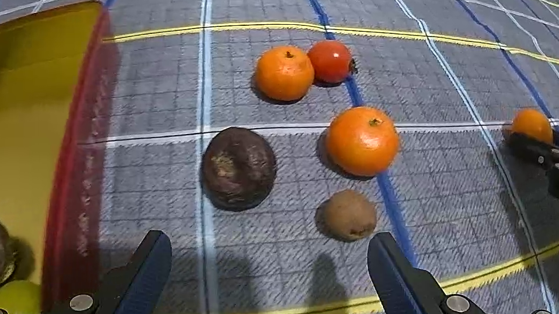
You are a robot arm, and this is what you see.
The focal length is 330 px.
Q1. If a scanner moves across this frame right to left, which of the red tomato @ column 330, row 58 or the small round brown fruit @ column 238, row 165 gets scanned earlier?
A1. the red tomato

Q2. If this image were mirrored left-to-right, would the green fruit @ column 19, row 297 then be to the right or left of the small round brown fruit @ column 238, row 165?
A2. right

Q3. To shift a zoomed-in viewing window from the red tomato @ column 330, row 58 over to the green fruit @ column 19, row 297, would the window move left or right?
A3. left

